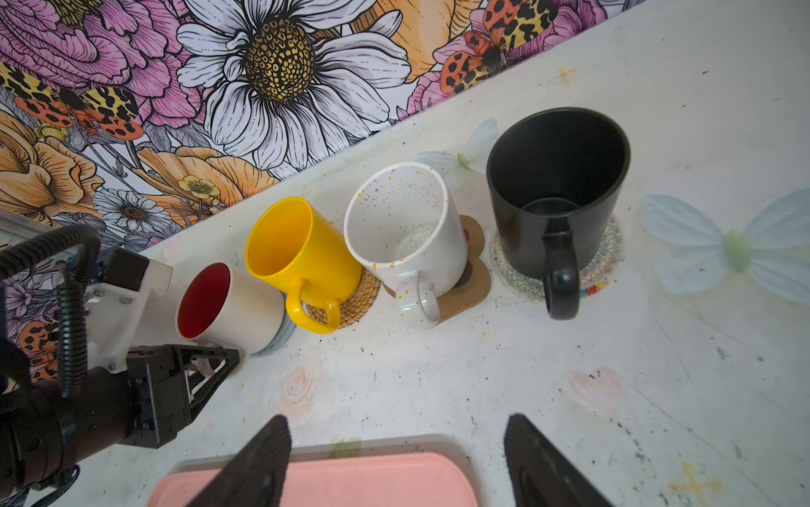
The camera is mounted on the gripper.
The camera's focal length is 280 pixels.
Q: lateral delta fingertips to the yellow cup at (x=288, y=229)
In centimetres, please.
A: Left: 11.3 cm.
Q: If the gripper moves 48 cm in the direction it points, is it still short of the speckled cup at (x=403, y=233), or not?
A: Nope.
Q: Left or right of the gripper: the pale woven coaster at (x=355, y=307)?
A: Left.
Q: what's the side-to-side gap from the fingers to the speckled cup at (x=403, y=233)
In centimetres, please.
A: Right: 1.1 cm.
Q: What's the fingertip-to-target distance if the target is the red-lined cup at (x=229, y=309)? In centimetres, please.
A: 26.0 cm.
Q: Does the TCP fall short of the yellow cup at (x=288, y=229) after 30 cm along its heading?
A: Nope.
